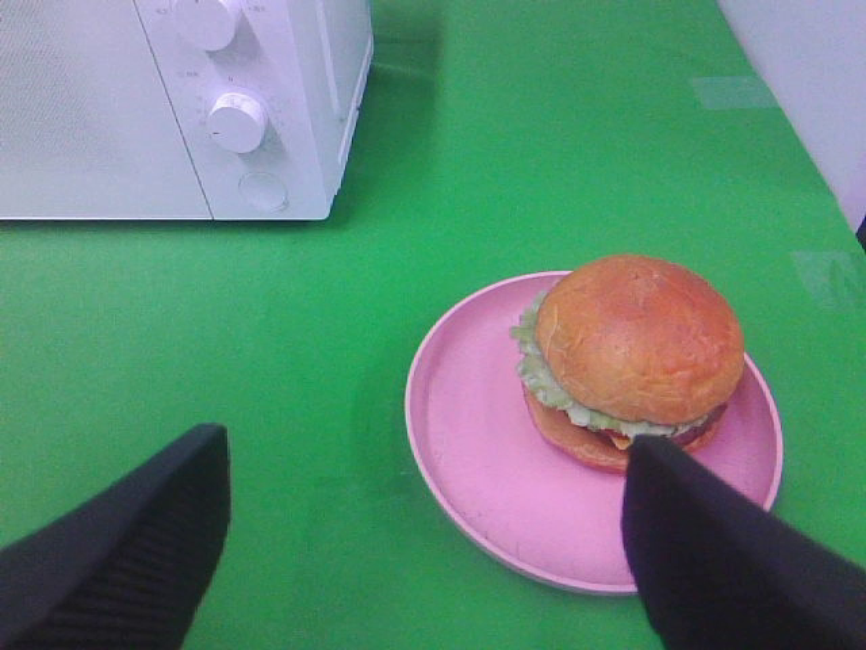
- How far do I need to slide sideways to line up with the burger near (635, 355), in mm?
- Approximately 99 mm right.
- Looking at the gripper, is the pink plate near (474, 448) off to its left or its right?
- Pretty sure it's right.
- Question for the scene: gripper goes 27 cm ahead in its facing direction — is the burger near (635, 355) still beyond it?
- nope
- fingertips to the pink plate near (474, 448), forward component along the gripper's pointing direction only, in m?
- 0.234 m forward.
